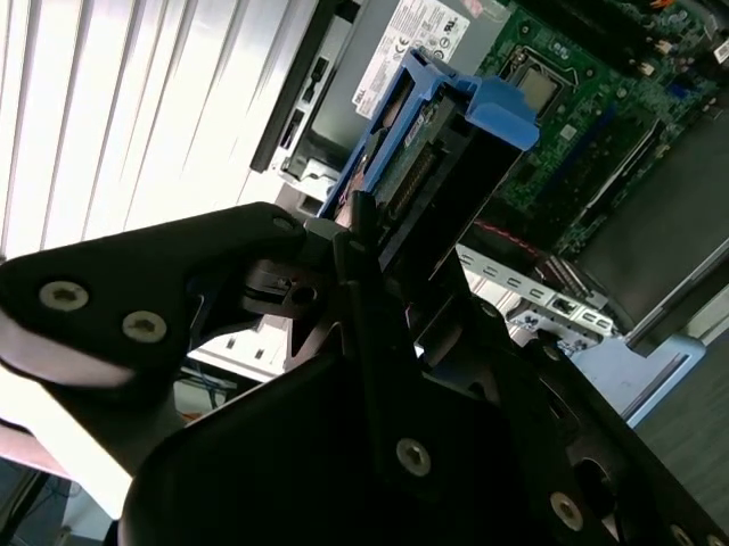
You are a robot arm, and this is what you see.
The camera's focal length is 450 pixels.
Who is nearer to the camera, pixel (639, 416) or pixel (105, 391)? pixel (105, 391)
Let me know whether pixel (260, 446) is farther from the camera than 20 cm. no
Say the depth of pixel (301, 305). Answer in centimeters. 11.3
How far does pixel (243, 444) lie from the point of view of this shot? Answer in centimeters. 6.3
